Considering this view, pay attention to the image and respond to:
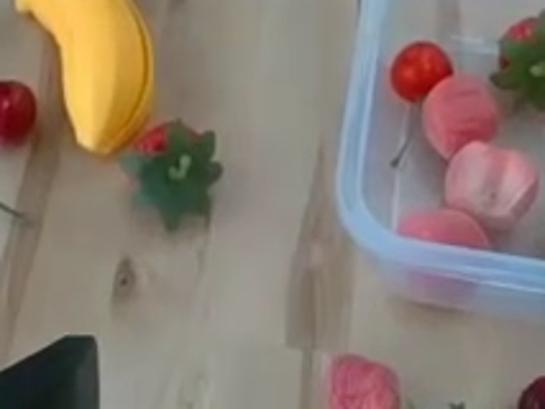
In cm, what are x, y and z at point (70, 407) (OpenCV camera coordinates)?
(-2.3, 2.3, 9.2)

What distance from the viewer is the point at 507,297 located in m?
0.295

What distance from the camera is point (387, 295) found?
12.03 inches

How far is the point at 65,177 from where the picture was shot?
0.329 meters

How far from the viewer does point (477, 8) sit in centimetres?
37.6

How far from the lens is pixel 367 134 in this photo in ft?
0.849

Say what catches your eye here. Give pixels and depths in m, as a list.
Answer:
- banana [95, 54]: 0.323 m

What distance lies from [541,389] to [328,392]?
0.232ft

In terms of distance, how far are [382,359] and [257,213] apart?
0.243ft

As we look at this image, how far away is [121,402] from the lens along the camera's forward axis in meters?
0.284

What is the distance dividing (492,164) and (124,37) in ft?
0.492

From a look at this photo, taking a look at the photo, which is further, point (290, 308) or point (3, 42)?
point (3, 42)

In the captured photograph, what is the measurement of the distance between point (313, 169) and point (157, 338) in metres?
0.092

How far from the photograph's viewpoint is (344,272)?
310 mm

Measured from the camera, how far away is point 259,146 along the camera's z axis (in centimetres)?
33.7

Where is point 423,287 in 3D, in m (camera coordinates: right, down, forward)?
(0.054, 0.030, 0.297)

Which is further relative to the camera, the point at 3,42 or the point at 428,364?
the point at 3,42

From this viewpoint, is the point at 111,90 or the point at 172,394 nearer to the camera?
the point at 172,394
